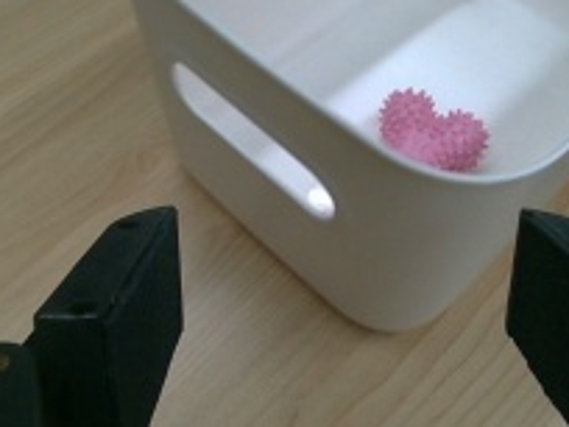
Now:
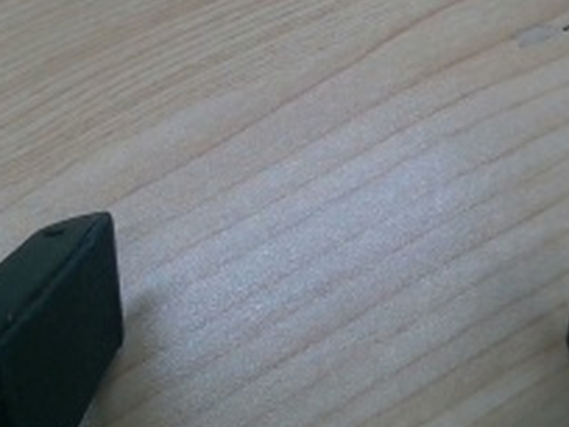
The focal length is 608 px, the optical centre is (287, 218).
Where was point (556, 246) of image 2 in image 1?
out of view
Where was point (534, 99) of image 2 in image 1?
out of view
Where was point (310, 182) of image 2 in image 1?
out of view
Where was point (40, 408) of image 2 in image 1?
on the gripper
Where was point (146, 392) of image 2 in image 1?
out of view
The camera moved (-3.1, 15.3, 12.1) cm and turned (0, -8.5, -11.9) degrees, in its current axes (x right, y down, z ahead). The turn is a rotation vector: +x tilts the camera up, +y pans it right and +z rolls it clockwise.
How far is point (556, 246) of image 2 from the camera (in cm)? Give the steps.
Same point in image 1: out of view, so can't triangulate
Depth by eye ~ 11.3 cm
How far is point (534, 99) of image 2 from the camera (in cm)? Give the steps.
Same point in image 1: out of view, so can't triangulate
Depth by eye ~ 13.0 cm
